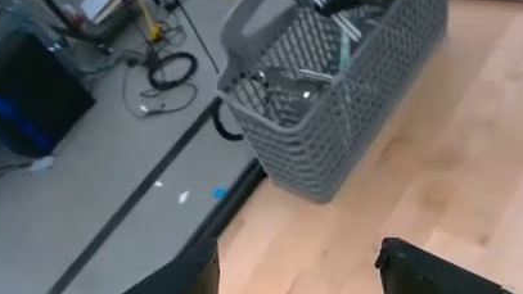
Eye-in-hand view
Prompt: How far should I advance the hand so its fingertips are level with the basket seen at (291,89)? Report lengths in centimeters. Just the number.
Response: 35.2

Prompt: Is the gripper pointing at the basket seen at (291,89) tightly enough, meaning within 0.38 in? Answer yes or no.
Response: no

